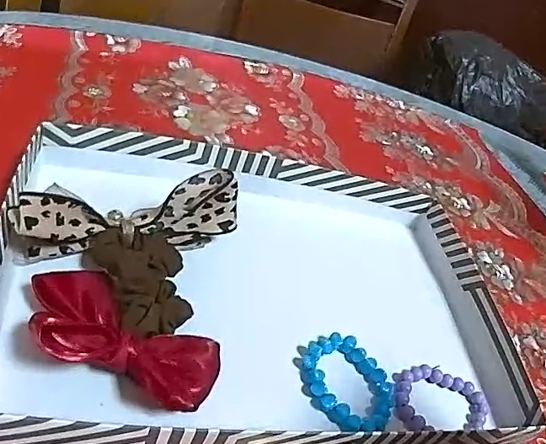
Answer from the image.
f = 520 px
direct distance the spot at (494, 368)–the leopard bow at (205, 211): 0.230 meters.
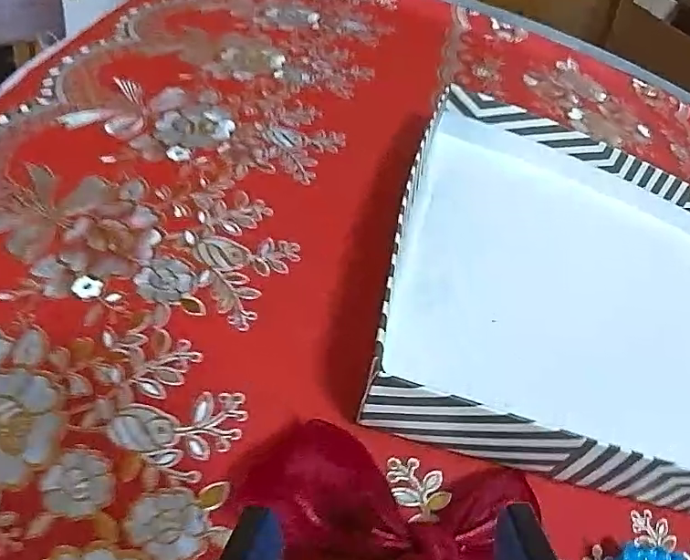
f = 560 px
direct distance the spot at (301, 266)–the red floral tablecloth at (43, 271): 0.122 meters.
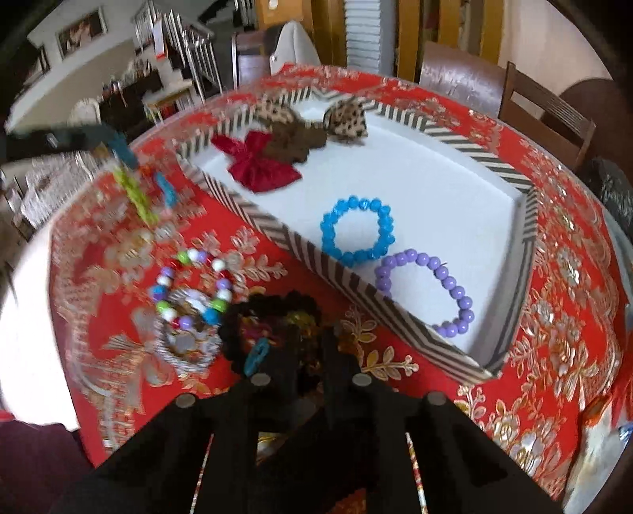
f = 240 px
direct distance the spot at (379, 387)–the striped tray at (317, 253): 0.081 meters.
